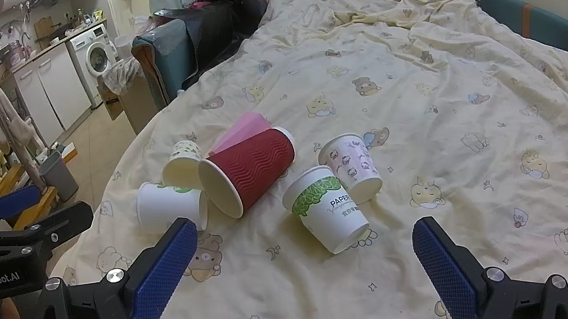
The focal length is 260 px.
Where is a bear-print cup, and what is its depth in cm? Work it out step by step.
Pixel: (347, 155)
Endpoints: (330, 140), (378, 191)
Size in pixels = √((378 − 330)² + (191 − 140)²) = 70 px
True size ≈ 9.0 cm
Distance from the camera = focal length × true size / size in pixels = 260 × 9.0 / 70 = 33.4 cm
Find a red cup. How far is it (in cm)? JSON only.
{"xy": [238, 174], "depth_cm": 29.5}
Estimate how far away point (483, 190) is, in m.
0.29
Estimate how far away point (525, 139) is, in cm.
34.3
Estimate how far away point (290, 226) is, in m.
0.30
